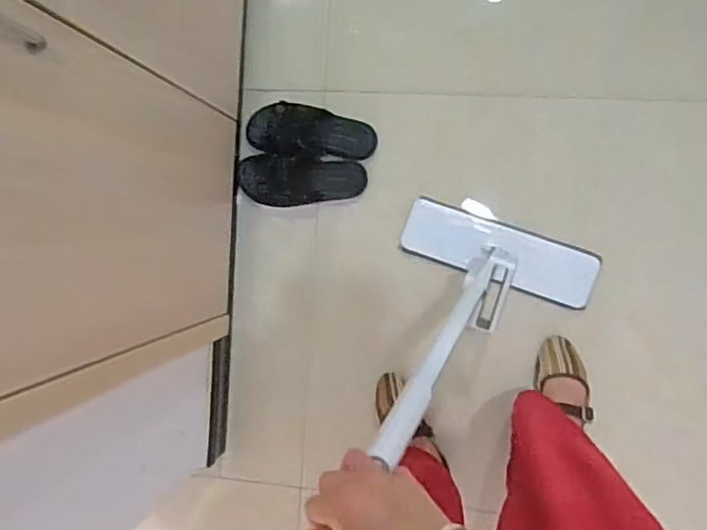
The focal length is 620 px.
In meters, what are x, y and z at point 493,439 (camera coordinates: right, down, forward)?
(0.258, 0.322, 1.153)

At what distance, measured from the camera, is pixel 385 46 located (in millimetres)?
1200

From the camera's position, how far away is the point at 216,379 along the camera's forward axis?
1.19 m

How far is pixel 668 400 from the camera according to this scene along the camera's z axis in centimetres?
112.2

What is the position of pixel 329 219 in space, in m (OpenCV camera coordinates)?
(-0.046, -0.088, 1.200)

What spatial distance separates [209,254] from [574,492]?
658 mm

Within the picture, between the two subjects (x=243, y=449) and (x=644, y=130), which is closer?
(x=644, y=130)

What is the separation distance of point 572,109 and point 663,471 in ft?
2.16

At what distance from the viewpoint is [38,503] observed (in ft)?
2.15

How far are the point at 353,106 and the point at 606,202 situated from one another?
19.25 inches

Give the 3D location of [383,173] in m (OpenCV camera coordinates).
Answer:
(0.057, -0.176, 1.184)

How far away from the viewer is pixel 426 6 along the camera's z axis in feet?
3.84

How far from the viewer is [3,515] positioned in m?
0.62

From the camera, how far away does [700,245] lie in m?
1.12

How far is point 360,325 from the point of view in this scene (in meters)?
1.21

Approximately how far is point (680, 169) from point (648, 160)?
0.06m

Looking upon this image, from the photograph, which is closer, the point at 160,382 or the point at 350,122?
the point at 160,382

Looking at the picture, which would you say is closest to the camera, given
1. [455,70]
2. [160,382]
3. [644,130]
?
[160,382]

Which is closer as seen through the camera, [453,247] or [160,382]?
[160,382]

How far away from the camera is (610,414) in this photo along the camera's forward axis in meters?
1.12

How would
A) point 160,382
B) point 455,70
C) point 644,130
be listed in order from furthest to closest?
point 455,70, point 644,130, point 160,382

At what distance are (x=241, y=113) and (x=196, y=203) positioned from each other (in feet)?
1.10

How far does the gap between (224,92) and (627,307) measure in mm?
810
